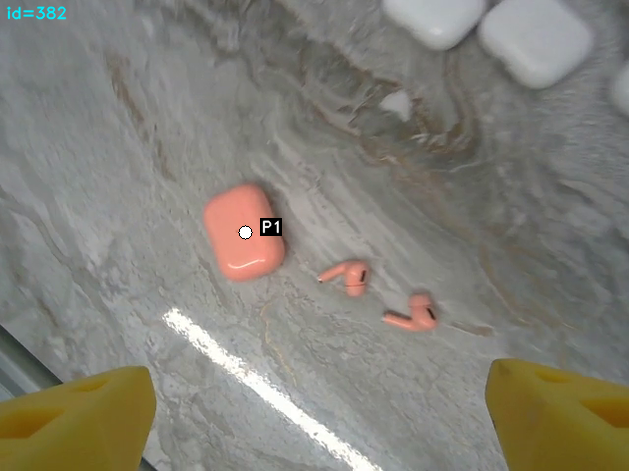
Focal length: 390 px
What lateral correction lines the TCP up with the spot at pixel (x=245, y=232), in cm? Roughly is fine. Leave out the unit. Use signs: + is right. -4
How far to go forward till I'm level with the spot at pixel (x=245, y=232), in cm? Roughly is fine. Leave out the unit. 15
